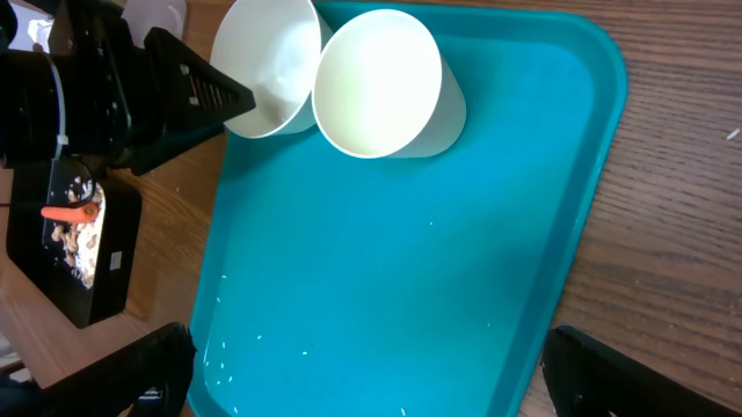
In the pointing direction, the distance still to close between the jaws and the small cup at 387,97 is 128 millimeters.
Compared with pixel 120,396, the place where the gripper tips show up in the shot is higher.
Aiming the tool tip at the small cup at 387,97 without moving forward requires 9 millimeters right and 42 millimeters up.
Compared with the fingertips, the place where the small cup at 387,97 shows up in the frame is higher.
